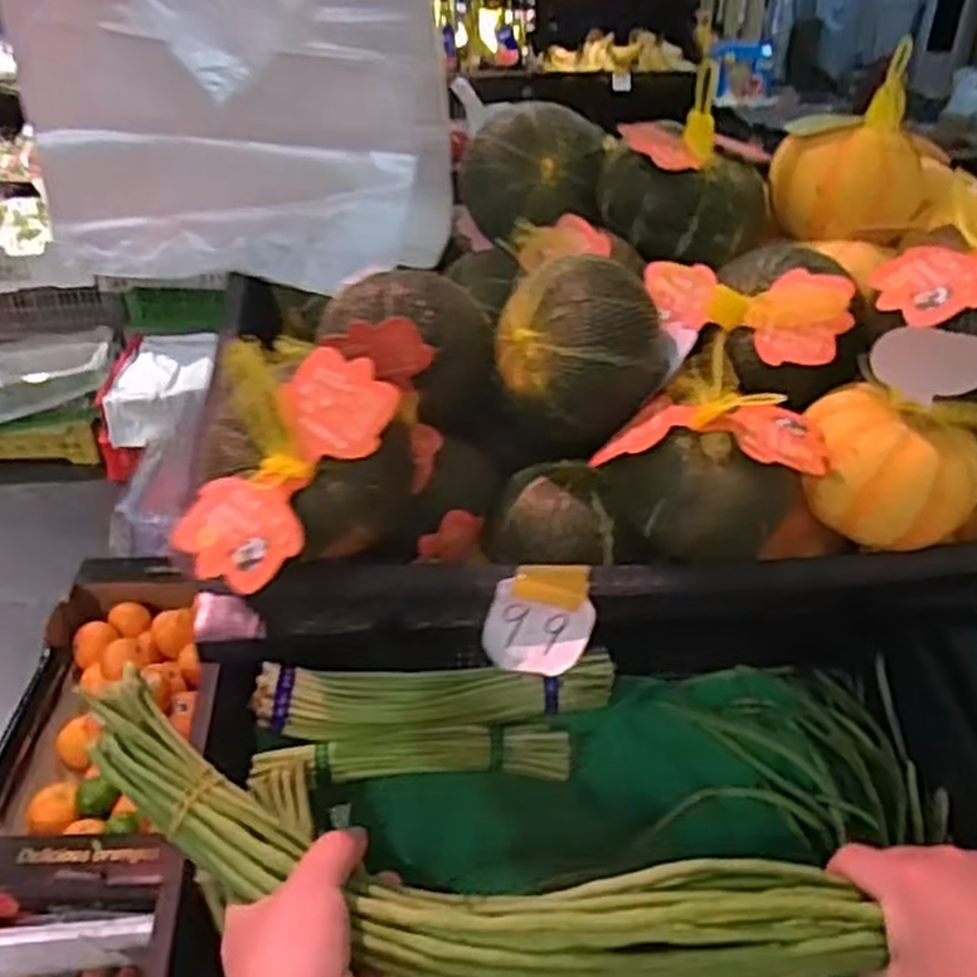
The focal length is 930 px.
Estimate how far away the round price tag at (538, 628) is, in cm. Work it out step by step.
Edges: (483, 624), (595, 624)
True span ≈ 6.2 cm
Span in pixels = 595 - 483 = 112 px
Distance = focal length · true span / span in pixels = 930 · 6.2 / 112 = 51.5 cm
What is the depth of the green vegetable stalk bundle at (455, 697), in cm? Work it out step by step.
Edges: (251, 704), (612, 692)
True span ≈ 30.1 cm
Span in pixels = √((612 - 251)² + (704 - 692)²) = 361 px
Distance = focal length · true span / span in pixels = 930 · 30.1 / 361 = 77.5 cm
